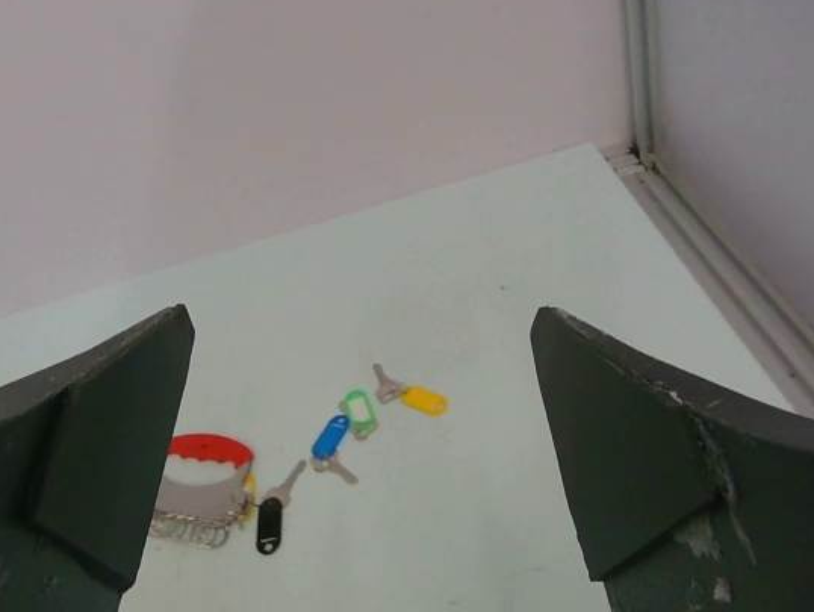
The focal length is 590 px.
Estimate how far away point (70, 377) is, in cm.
9.6
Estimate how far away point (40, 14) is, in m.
0.676
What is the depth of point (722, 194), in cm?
61.5
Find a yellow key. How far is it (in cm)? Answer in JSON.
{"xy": [421, 399], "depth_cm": 54.4}
